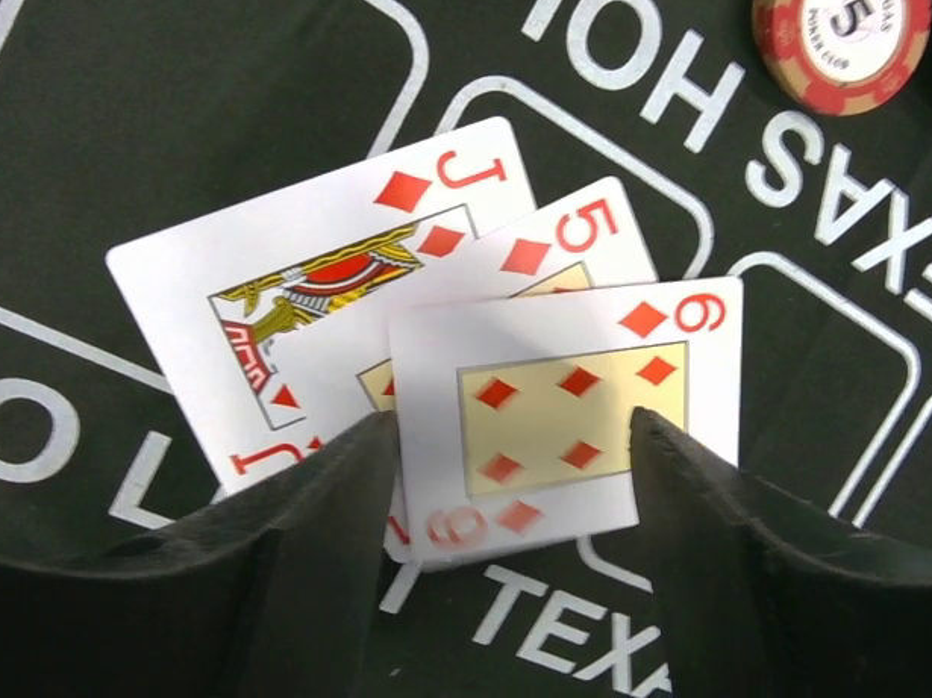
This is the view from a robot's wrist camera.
### How far ahead of the fingertips is the playing card at (525, 373), measured along the gripper's pointing direction? Tell me briefly.
The playing card at (525, 373): 1.9 cm.

### lateral offset of the playing card at (525, 373) from the gripper fingers? Tell me briefly.
0.5 cm right.

